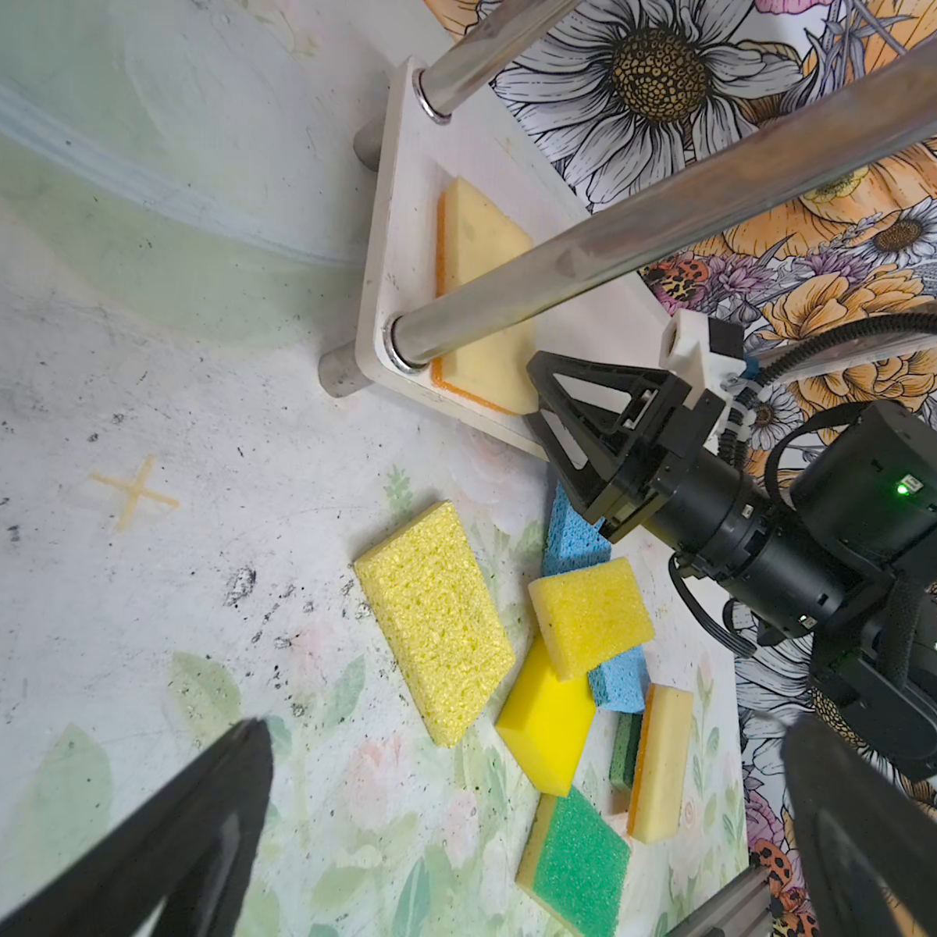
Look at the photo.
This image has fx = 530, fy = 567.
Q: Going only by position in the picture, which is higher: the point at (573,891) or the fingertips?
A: the fingertips
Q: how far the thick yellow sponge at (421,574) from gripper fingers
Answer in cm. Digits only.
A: 23.3
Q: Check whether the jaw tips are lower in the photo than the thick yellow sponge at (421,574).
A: yep
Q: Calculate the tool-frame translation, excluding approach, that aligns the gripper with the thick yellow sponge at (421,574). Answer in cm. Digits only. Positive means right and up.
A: -6.7, -11.6
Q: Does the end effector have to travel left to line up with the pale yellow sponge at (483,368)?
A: yep
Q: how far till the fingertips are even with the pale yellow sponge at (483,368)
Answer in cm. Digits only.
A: 21.0
